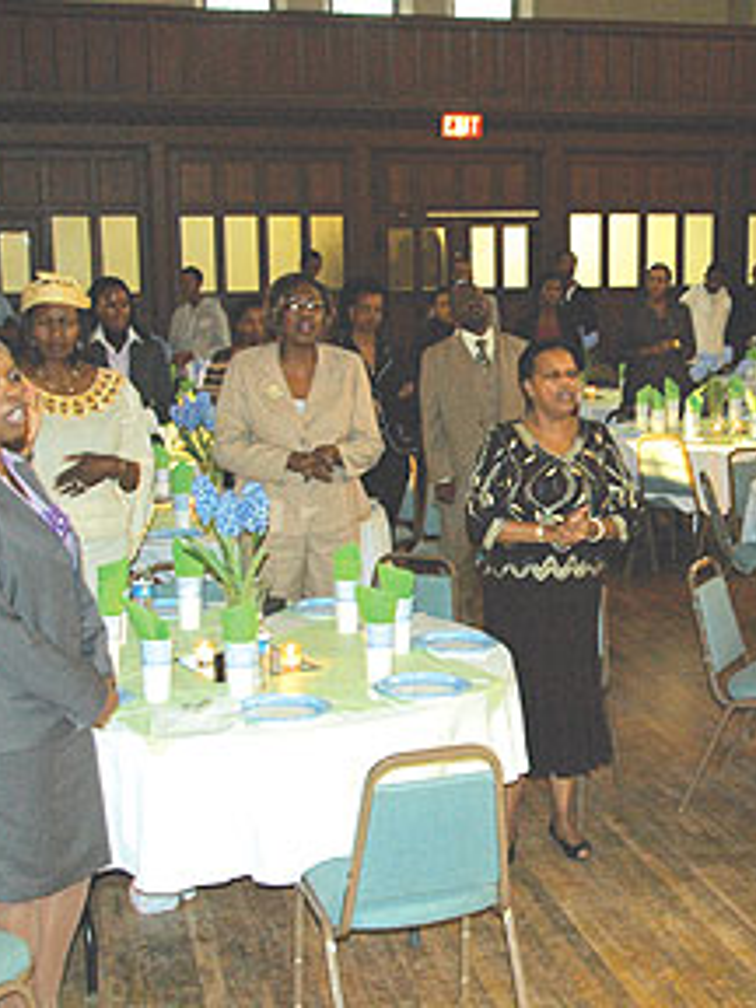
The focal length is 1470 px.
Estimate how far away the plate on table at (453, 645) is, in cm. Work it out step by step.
Opposite edges: (417, 643), (499, 643)
Physical span: about 24.9 cm
Span in pixels = 499 - 417 = 82 px
Distance = focal length * physical span / span in pixels = 1470 * 24.9 / 82 = 446.4 cm
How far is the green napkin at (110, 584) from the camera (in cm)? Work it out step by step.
Opposite edges: (112, 562), (112, 616)
Physical span: about 14.9 cm
Span in pixels = 616 - 562 = 54 px
Distance = focal length * physical span / span in pixels = 1470 * 14.9 / 54 = 405.6 cm
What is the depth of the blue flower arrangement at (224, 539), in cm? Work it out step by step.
Opposite edges: (228, 488), (228, 603)
Physical span: about 32.3 cm
Span in pixels = 603 - 488 = 115 px
Distance = focal length * physical span / span in pixels = 1470 * 32.3 / 115 = 412.9 cm
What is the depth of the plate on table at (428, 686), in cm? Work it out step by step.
Opposite edges: (373, 685), (471, 685)
Physical span: about 26.6 cm
Span in pixels = 471 - 373 = 98 px
Distance = focal length * physical span / span in pixels = 1470 * 26.6 / 98 = 399.0 cm
